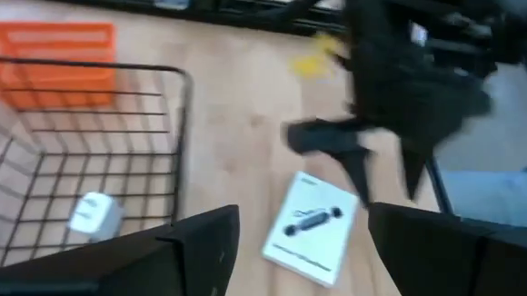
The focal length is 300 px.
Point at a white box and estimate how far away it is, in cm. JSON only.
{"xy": [305, 245], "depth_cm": 32.8}
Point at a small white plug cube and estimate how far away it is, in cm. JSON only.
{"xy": [97, 214], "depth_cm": 28.2}
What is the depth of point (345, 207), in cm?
36.0
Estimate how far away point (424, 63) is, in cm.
21.3
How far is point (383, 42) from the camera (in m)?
0.220
